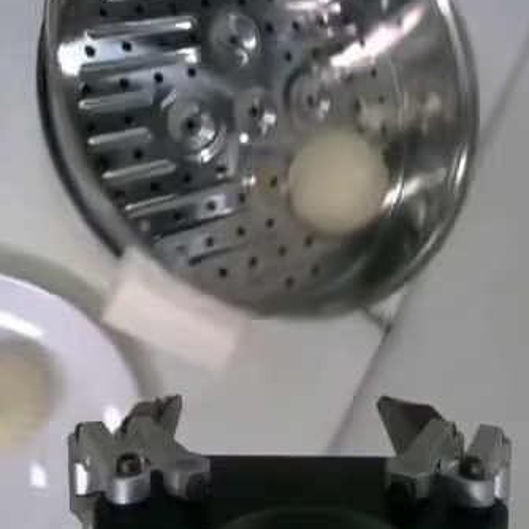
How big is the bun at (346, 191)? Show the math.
Physical size ≈ 7.6 cm
Edges: (302, 147), (374, 219)
Size in pixels = √((374 - 302)² + (219 - 147)²) = 102 px
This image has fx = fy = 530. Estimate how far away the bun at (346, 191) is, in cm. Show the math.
Distance = focal length × physical size / size in pixels = 530 × 7.6 / 102 = 39.5 cm
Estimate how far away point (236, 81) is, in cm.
37.2
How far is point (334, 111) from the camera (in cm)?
40.4
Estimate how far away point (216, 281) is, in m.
0.361
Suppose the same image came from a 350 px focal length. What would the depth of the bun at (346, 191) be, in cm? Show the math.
Distance = focal length × physical size / size in pixels = 350 × 7.6 / 102 = 26.1 cm
